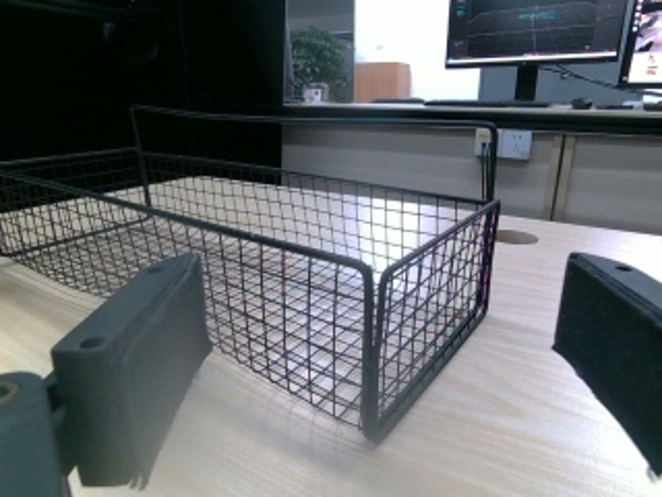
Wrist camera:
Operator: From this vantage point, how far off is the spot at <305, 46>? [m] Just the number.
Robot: 1.568
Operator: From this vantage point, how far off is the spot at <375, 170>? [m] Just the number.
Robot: 1.191
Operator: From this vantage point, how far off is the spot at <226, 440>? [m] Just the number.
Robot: 0.189
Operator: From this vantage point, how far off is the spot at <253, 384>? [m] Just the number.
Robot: 0.226
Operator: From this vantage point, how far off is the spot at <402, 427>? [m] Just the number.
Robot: 0.195
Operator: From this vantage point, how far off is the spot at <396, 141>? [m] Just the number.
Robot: 1.143
